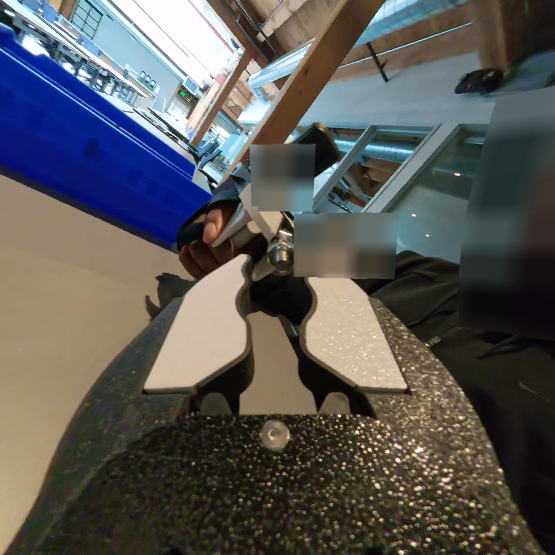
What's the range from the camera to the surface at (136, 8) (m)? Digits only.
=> 4.44
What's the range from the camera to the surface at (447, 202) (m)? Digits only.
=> 1.96
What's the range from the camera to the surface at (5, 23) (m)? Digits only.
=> 2.59
